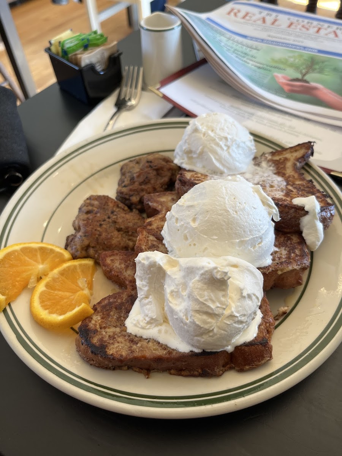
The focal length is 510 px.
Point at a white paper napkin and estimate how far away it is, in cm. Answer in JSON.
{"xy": [124, 119], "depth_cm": 51.1}
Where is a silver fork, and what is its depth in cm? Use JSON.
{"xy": [127, 93], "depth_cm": 53.1}
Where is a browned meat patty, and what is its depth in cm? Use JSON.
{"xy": [102, 227], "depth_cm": 40.2}
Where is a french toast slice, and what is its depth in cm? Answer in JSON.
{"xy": [149, 352], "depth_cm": 32.7}
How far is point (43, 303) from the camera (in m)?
0.351
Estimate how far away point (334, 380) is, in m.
0.331
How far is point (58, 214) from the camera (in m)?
0.425
